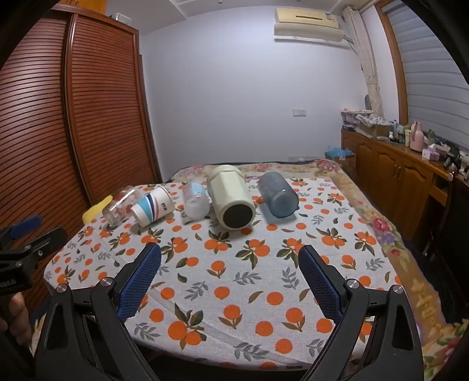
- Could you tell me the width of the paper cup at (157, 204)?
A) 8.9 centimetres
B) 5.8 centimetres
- B) 5.8 centimetres
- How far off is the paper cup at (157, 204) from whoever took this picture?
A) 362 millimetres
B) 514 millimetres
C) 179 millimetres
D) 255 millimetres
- A) 362 millimetres
